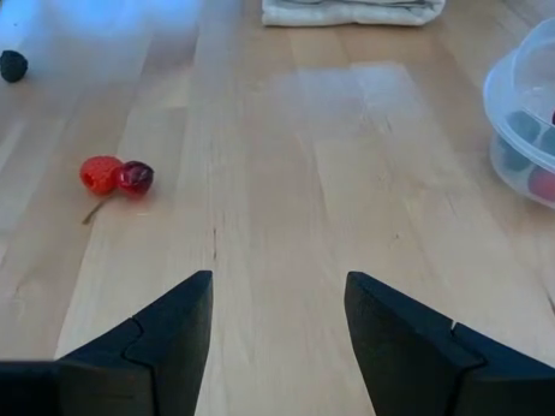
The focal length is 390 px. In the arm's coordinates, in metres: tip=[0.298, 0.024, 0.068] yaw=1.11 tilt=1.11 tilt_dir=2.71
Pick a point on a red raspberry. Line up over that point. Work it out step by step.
Red raspberry: at (100, 167)
Going straight down, the gripper lands at: (280, 390)
Gap right in the image ~ -0.103 m
Gap up in the image ~ 0.127 m
Image right, in the arm's axes = (cos(yaw), sin(yaw)) = (cos(1.11), sin(1.11)) = (0.445, 0.896)
Image up, in the arm's axes = (-sin(yaw), cos(yaw)) = (-0.896, 0.445)
Move = gap right * image right + gap up * image up = -0.103 * (0.445, 0.896) + 0.127 * (-0.896, 0.445) = (-0.160, -0.036) m
Target = tip + move = (0.298, 0.024) + (-0.160, -0.036) = (0.138, -0.012) m
Distance to move = sqrt((-0.160)**2 + (-0.036)**2) = 0.164 m
Lined up already (within 0.02 m)? 0.164 >= 0.02, so no
